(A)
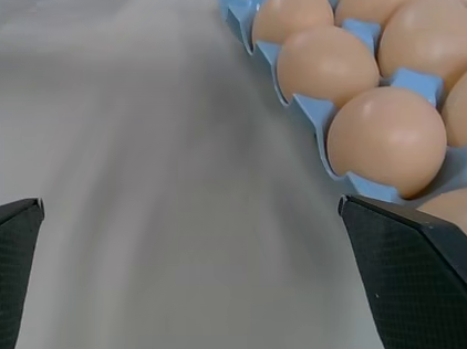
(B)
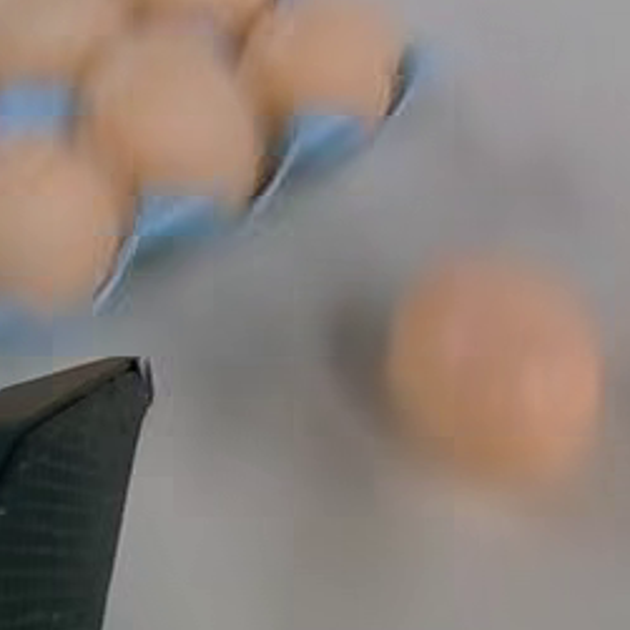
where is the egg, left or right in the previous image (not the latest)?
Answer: right
